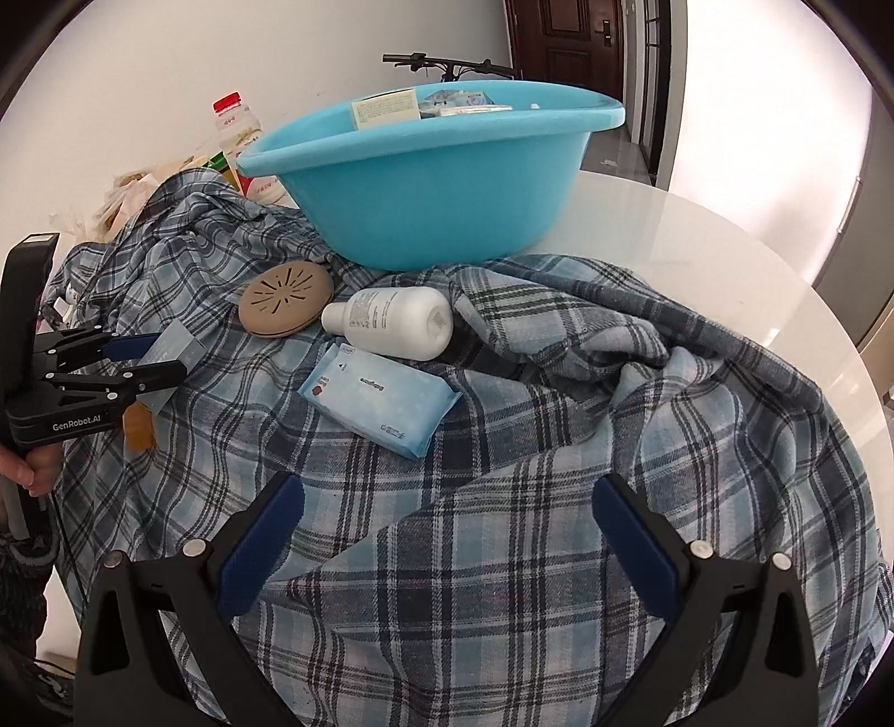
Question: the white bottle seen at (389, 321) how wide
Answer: 3.6 centimetres

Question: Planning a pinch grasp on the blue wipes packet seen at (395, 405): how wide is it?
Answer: 4.3 centimetres

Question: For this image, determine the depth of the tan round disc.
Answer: 24.5 centimetres

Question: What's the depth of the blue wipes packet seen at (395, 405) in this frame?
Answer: 17.0 centimetres

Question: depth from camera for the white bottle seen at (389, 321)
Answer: 16.9 centimetres

